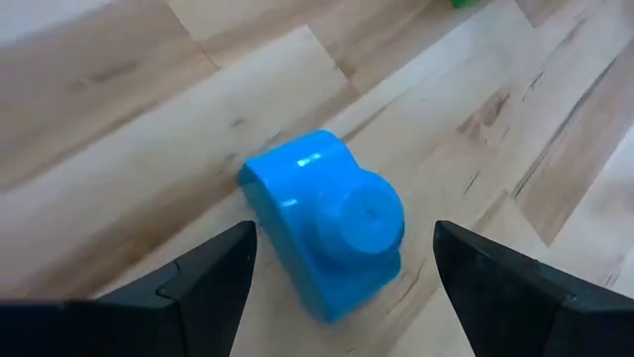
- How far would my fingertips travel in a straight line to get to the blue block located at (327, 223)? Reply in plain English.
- The blue block located at (327, 223) lies roughly 3 cm from the fingertips.
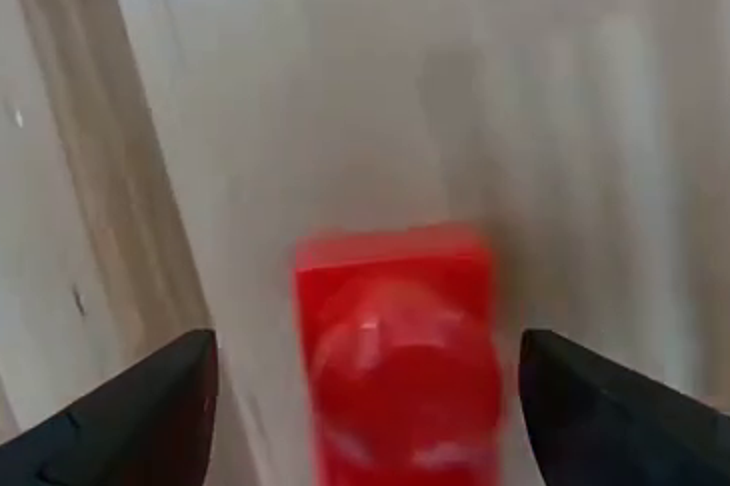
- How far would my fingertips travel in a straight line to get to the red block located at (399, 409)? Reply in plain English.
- The red block located at (399, 409) lies roughly 1 cm from the fingertips.
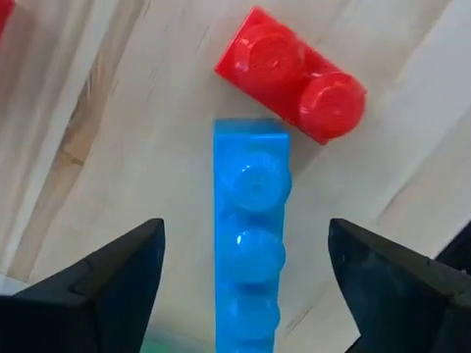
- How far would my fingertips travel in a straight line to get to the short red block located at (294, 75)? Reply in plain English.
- The short red block located at (294, 75) lies roughly 6 cm from the fingertips.
